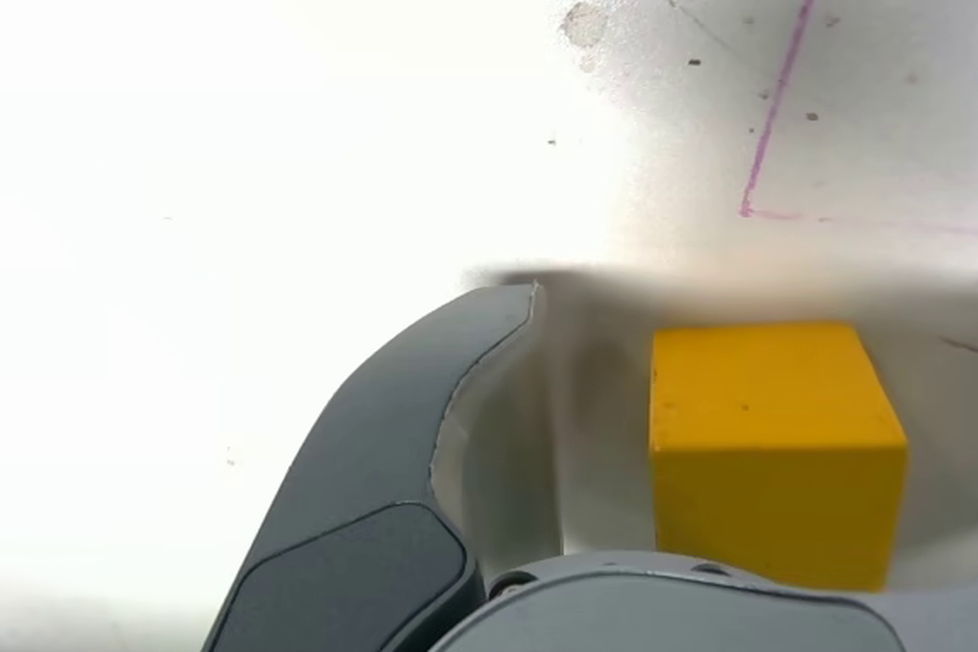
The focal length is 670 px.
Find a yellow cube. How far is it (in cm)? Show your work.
Pixel: (778, 454)
Opposite edges: (651, 456), (905, 456)
Apparent size = 905 - 651 = 254 px
Real size ≈ 3.9 cm
Depth = focal length × real size / apparent size = 670 × 3.9 / 254 = 10.3 cm
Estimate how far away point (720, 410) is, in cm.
11.5
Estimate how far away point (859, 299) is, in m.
0.133
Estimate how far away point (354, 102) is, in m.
0.128
